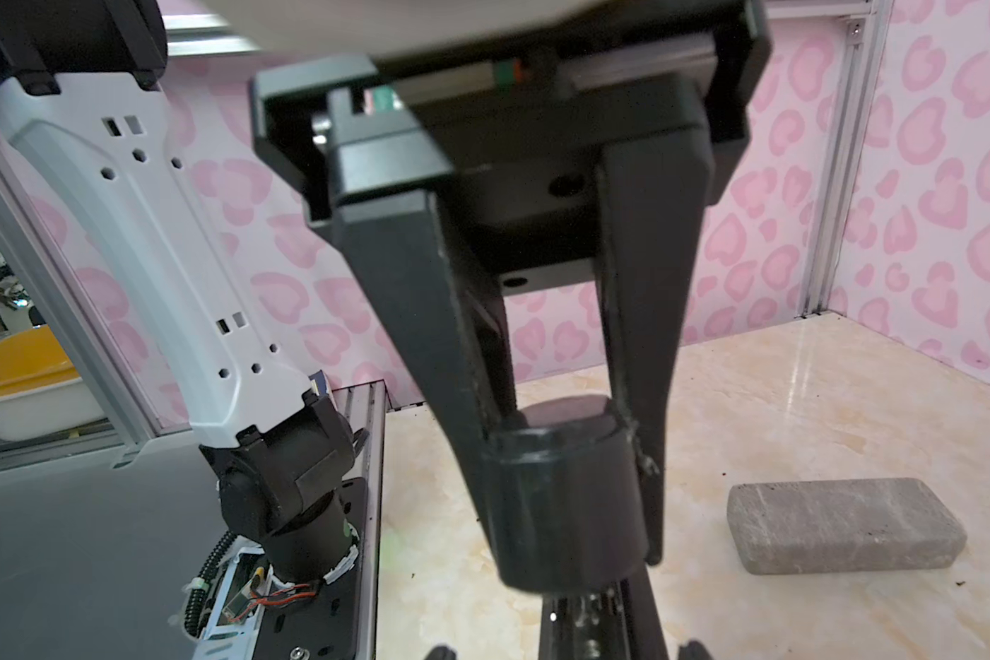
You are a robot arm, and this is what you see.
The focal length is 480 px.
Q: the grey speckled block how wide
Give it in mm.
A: 70
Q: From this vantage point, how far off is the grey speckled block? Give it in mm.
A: 366
